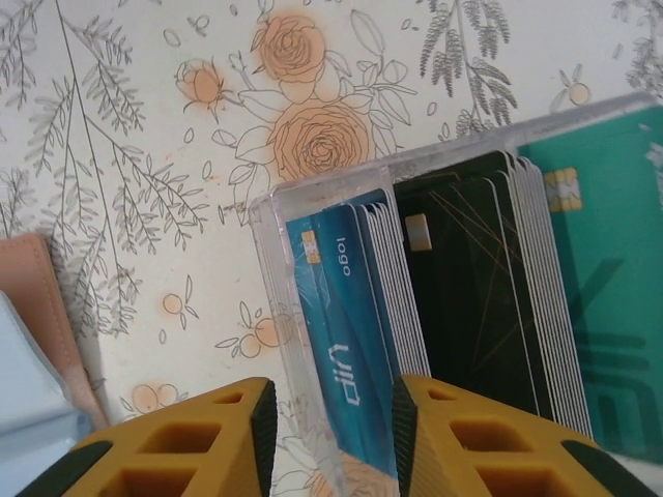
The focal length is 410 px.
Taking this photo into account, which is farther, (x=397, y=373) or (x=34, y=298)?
(x=34, y=298)

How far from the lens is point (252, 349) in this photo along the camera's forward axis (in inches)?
6.70

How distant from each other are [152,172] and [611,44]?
19.0cm

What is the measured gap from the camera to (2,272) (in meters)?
0.167

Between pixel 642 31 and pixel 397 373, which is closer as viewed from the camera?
pixel 397 373

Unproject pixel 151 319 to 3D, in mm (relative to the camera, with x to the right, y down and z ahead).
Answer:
(-76, 30, 171)

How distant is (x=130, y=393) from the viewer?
0.568ft

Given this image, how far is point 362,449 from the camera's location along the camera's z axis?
134mm

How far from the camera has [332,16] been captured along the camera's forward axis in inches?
6.36

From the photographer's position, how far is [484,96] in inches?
6.34

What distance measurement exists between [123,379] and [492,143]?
18.2 centimetres

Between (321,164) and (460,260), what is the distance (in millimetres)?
76

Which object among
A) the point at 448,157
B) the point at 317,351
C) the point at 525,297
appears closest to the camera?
the point at 525,297

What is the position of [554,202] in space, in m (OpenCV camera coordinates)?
(0.060, -0.012, 0.110)

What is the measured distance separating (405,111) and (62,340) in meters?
0.168

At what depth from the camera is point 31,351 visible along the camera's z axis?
6.24 inches

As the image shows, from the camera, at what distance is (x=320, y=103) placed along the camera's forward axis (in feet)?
0.537
